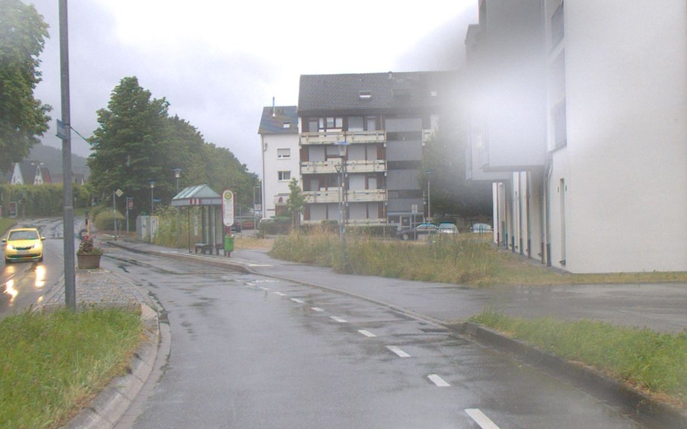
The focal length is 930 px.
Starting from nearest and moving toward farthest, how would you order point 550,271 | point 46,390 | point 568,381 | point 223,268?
1. point 46,390
2. point 568,381
3. point 550,271
4. point 223,268

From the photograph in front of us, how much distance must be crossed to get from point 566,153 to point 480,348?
15885 millimetres

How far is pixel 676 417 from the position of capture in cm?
699

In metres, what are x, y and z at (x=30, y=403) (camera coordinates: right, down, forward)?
(-2.23, 1.29, 6.64)

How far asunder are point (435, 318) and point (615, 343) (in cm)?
558

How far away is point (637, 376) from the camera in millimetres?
8127

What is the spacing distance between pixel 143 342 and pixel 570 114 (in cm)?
1741

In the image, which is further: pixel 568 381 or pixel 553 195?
pixel 553 195

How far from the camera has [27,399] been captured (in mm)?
6708

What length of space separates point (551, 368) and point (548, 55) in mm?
20646

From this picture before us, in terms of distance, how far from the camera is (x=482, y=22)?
34.9 metres

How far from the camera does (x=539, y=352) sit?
10.4 meters

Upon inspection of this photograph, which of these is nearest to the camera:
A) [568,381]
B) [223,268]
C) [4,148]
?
[568,381]

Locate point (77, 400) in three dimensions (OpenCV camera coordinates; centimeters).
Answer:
(-205, 137, 719)

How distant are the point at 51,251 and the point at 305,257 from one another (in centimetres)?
1309

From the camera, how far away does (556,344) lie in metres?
10.2

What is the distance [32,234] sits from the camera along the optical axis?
44.3 m

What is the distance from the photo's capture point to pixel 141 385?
8992 mm

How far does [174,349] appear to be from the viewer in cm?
1207

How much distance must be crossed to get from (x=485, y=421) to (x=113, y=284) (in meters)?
20.0

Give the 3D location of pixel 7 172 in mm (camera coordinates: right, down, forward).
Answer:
(-20359, -2449, 56464)

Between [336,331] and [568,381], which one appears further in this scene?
[336,331]

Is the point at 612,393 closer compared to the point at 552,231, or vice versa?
the point at 612,393
